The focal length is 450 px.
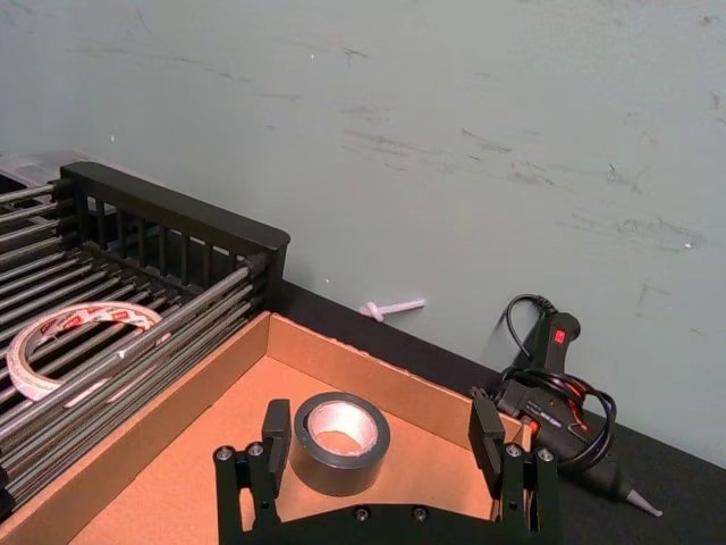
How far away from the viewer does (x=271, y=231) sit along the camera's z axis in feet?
1.14

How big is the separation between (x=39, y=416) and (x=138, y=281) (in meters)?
0.21

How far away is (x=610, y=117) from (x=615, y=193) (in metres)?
0.05

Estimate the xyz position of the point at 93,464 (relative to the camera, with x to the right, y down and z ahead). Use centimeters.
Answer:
(-12.9, 8.8, 21.0)

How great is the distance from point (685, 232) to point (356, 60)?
0.895 ft

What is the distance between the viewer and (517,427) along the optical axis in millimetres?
288

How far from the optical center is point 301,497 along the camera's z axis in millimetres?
254

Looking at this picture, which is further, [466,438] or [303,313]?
[303,313]

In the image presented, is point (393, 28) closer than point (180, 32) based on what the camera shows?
Yes

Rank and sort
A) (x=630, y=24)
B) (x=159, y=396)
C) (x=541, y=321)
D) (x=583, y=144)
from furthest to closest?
(x=541, y=321) → (x=583, y=144) → (x=630, y=24) → (x=159, y=396)

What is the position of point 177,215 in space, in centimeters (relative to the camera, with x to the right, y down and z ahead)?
(-14.6, -5.0, 34.5)

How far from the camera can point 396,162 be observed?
373mm

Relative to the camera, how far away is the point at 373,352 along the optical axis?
387mm

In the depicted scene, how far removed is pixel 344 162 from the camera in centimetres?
39.3

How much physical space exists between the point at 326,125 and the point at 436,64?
10.7 centimetres

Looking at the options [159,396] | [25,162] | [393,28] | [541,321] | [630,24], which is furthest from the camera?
[25,162]

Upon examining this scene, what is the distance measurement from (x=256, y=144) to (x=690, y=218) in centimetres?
35.8

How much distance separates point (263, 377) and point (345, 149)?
0.20 meters

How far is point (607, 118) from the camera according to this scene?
299mm

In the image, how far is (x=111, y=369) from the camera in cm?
21.3

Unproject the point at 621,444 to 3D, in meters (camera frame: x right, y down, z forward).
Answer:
(0.198, 0.129, 0.344)

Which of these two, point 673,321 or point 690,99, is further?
point 673,321

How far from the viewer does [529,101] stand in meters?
0.32
